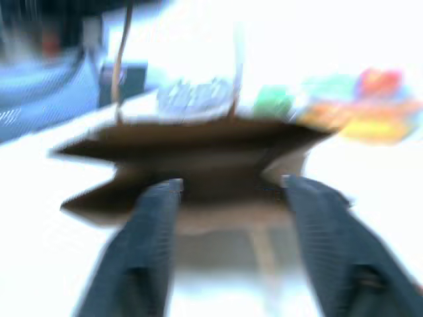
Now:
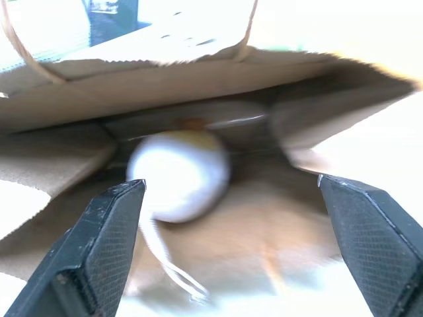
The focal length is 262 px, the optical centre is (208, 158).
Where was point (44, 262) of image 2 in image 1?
on the gripper
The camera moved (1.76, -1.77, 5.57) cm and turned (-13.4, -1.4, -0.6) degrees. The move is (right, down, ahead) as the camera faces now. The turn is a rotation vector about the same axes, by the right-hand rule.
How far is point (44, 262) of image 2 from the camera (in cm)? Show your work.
Match in image 1: it moves with the camera, so can't triangulate
Depth ~ 6.0 cm
